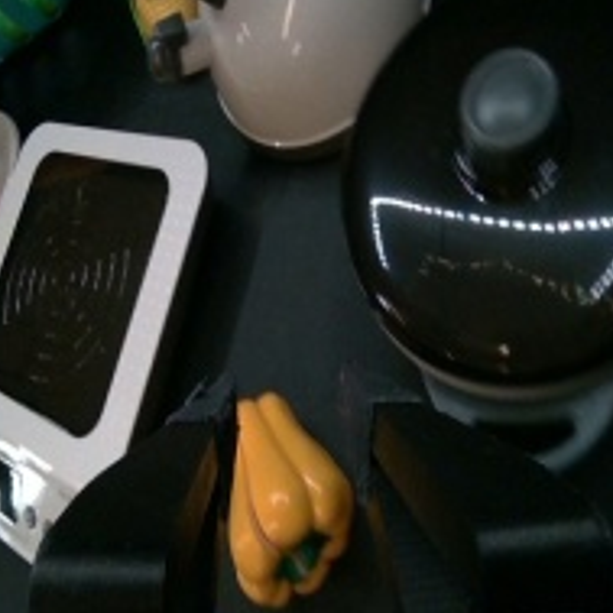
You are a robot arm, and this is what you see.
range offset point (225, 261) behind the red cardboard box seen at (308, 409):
Not in the image.
